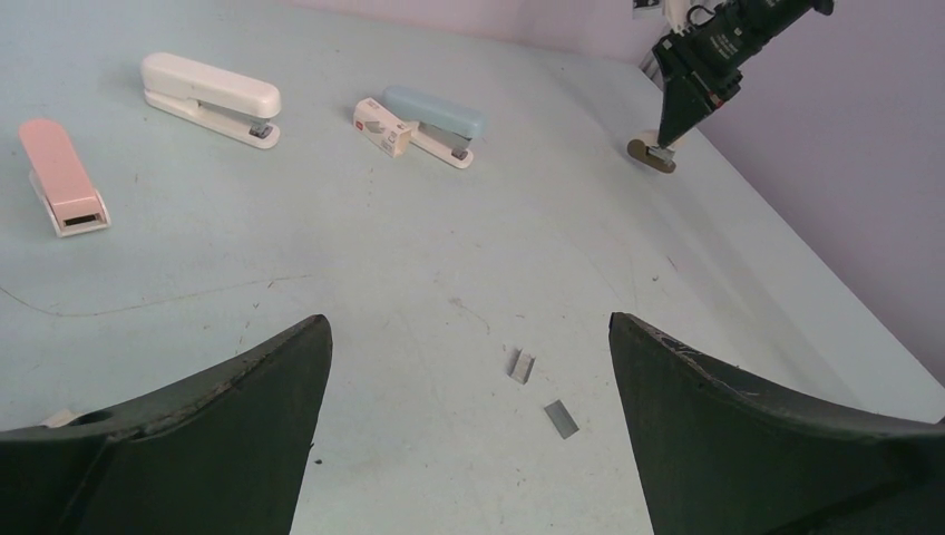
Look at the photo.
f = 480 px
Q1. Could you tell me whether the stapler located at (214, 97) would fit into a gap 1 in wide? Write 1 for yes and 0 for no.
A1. 0

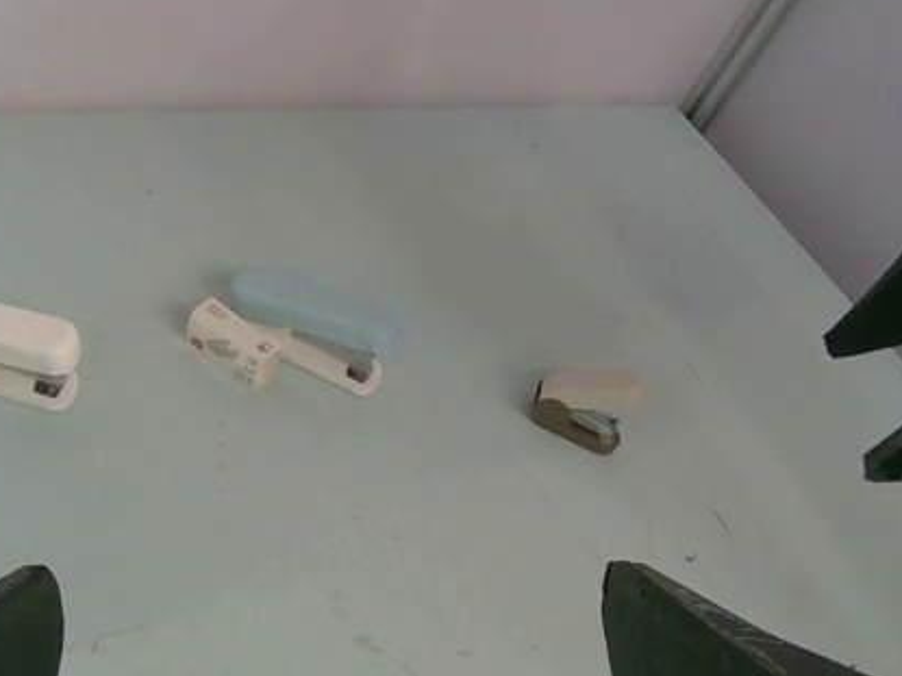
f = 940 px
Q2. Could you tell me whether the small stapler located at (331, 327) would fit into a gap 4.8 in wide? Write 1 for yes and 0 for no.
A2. 1

